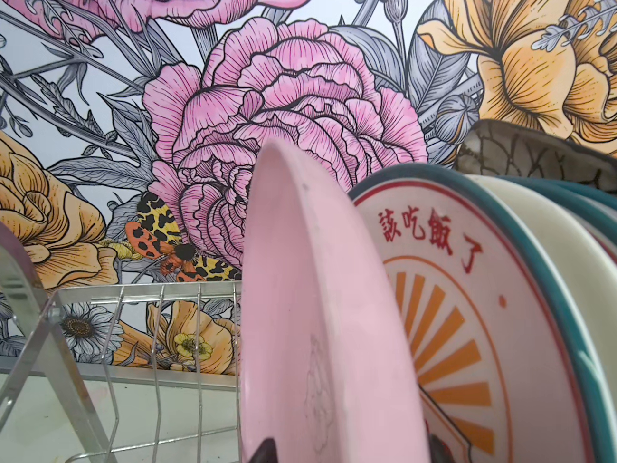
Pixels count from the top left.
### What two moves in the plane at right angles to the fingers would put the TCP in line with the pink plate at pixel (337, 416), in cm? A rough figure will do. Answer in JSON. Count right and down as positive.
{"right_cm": 0, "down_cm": -4}

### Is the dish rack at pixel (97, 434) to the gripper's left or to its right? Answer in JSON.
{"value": "left"}

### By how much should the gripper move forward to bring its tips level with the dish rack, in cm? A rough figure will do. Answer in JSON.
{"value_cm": 11}

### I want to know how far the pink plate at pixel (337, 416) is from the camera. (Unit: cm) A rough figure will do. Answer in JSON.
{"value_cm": 6}

